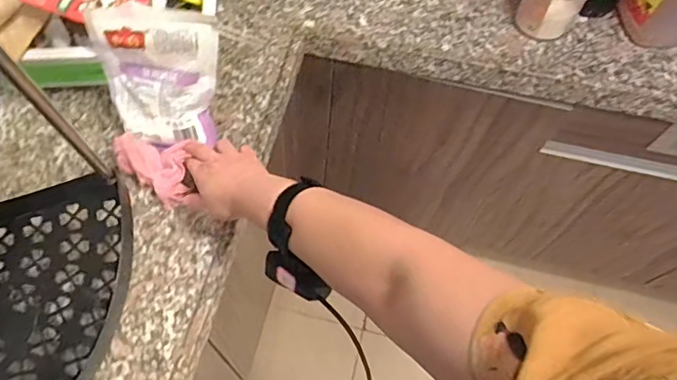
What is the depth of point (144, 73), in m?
0.615
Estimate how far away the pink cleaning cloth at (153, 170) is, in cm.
66.8
